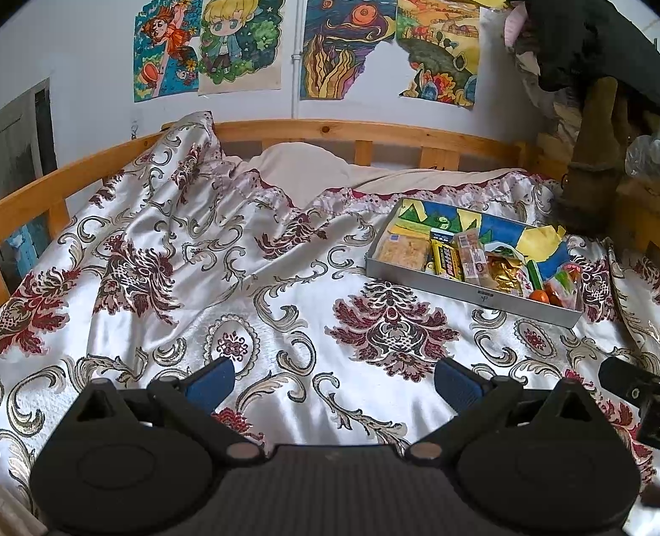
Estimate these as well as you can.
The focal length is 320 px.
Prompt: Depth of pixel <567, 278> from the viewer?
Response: 39.1 cm

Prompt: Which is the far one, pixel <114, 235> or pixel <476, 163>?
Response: pixel <476, 163>

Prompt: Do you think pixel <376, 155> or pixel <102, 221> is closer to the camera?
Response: pixel <102, 221>

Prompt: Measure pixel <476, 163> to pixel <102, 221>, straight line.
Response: 94.5 cm

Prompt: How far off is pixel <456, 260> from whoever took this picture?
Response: 48.3 cm

